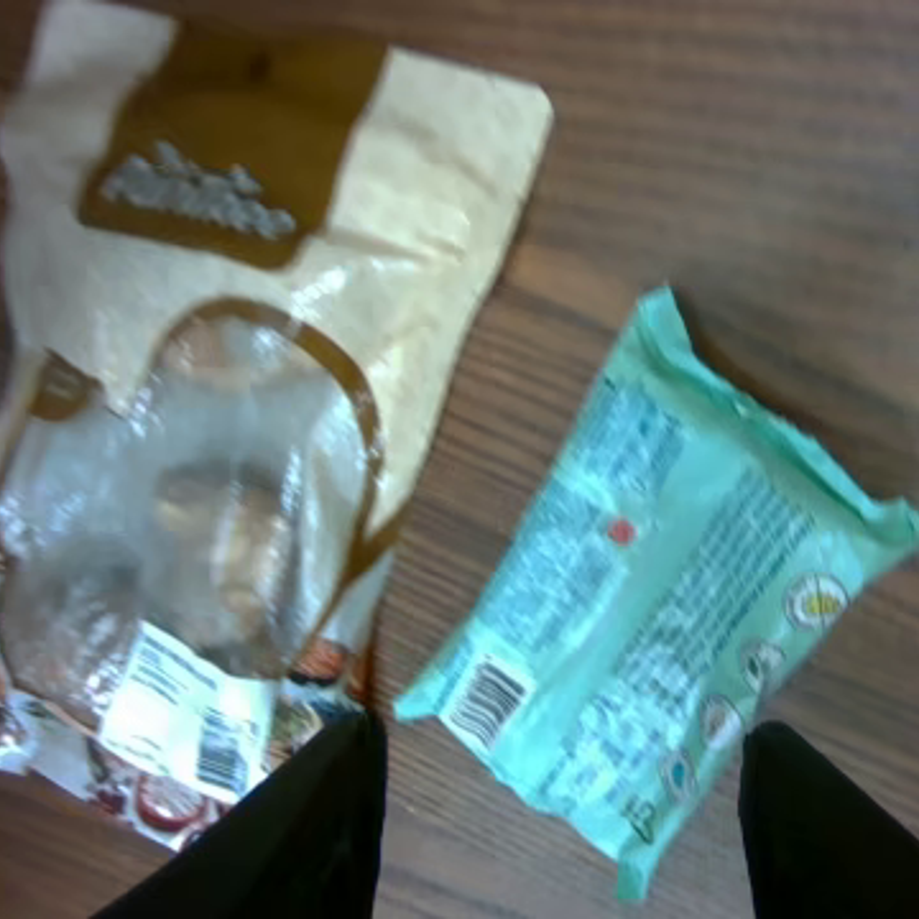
[request] Quick one: is the mint-green packet near (705, 539) leftward of the tool tip?
A: No
B: Yes
[reply] A: No
[request] How far to go forward till I'm level with the mint-green packet near (705, 539)?
A: 11.8 centimeters
B: 8.1 centimeters
[reply] B: 8.1 centimeters
